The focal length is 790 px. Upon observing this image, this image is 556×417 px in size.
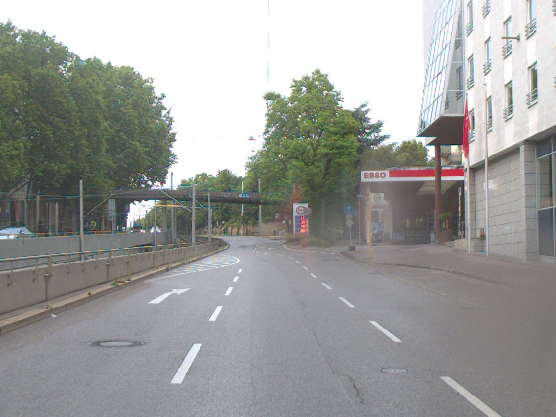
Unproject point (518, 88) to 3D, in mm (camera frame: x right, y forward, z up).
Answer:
(10653, 34874, 5078)

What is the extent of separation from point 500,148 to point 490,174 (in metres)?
3.49

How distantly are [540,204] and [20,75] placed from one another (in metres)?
55.5

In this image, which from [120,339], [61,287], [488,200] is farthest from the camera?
[488,200]

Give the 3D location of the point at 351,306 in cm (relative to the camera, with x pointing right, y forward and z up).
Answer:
(166, 1774, -211)

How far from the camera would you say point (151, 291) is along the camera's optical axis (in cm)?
2127

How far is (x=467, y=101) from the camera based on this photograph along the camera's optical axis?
4086 centimetres

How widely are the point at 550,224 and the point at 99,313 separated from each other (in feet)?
78.7

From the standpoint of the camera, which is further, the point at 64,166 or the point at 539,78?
the point at 64,166

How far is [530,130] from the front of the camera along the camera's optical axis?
3334cm

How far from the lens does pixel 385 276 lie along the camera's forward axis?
1201 inches

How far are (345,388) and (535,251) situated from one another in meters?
27.7

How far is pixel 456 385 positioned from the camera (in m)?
8.26

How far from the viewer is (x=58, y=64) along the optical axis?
3066 inches

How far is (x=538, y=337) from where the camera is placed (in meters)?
12.4

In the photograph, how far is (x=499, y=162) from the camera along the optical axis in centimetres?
3920

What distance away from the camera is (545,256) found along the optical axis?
3306 cm

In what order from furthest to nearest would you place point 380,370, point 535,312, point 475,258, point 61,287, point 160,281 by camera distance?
point 475,258 → point 160,281 → point 61,287 → point 535,312 → point 380,370

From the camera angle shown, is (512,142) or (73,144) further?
(73,144)

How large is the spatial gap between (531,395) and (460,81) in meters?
40.0

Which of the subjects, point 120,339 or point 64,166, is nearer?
point 120,339

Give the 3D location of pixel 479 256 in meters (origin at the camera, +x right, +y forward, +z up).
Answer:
(9.32, 36.14, -2.11)

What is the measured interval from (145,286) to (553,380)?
1672cm
